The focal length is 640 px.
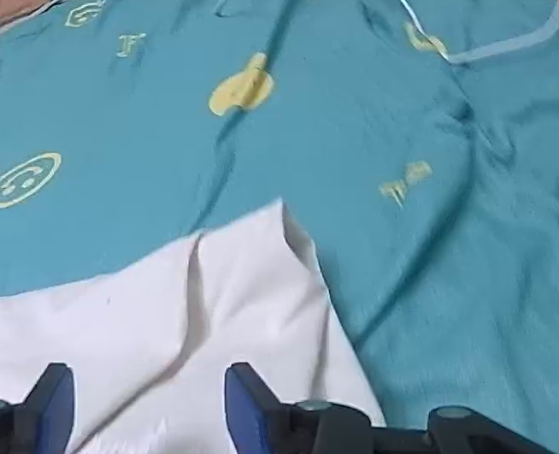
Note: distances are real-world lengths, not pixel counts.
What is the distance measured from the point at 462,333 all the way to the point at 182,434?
0.14 meters

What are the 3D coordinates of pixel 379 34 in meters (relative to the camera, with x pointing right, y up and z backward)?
(0.093, 0.168, -0.541)

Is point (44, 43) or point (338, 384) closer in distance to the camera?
point (338, 384)

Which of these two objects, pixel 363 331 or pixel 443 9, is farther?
pixel 443 9

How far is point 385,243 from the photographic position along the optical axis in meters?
0.34

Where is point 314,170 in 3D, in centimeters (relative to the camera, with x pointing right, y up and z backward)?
(2.3, 3.6, -41.1)

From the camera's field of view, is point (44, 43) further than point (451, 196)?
Yes

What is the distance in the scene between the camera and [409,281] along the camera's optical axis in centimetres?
32.2

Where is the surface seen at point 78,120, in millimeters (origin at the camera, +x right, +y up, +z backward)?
(-183, 99, -558)

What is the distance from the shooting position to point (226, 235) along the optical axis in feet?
1.06

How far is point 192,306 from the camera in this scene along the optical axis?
0.30 m

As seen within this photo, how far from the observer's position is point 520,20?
18.93 inches

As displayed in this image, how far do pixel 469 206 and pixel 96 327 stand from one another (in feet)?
0.72

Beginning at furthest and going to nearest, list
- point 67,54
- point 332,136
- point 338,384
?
point 67,54 → point 332,136 → point 338,384

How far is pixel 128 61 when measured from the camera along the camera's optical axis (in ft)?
1.98

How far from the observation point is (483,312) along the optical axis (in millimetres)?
297

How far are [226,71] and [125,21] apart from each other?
23.6 centimetres

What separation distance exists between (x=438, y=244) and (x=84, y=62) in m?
0.47

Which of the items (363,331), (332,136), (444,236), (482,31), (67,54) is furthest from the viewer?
(67,54)

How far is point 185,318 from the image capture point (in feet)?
0.96

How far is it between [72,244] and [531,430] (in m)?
0.32

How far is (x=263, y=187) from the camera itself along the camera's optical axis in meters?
0.41

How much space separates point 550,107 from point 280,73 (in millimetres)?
221
